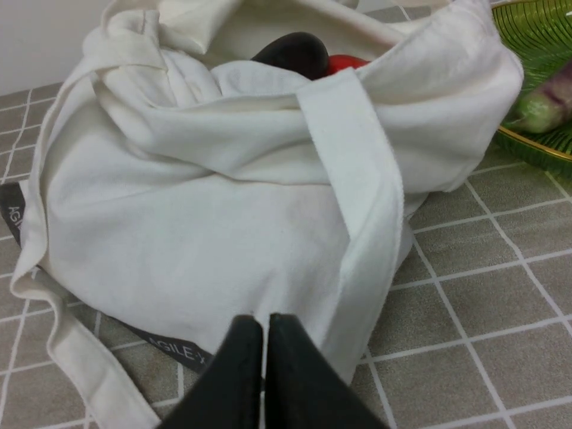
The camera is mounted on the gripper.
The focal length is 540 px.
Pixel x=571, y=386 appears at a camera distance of 9.9 inches.
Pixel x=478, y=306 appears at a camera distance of 11.4 inches.
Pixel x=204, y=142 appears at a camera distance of 8.9 inches.
